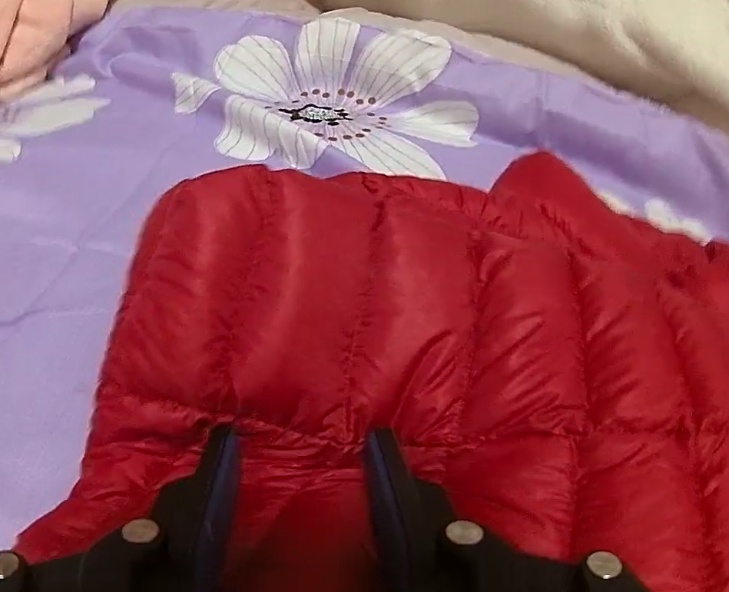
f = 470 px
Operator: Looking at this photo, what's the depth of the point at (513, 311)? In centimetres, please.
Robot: approx. 13.5 cm
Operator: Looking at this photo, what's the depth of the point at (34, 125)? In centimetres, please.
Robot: approx. 26.8 cm
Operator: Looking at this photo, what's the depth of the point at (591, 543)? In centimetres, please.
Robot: approx. 9.4 cm
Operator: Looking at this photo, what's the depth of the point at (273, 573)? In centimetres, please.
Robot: approx. 8.5 cm
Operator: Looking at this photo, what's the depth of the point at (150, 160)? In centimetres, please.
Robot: approx. 24.1 cm
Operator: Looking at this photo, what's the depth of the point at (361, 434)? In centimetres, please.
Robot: approx. 11.5 cm
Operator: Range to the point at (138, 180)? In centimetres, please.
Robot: approx. 22.4 cm
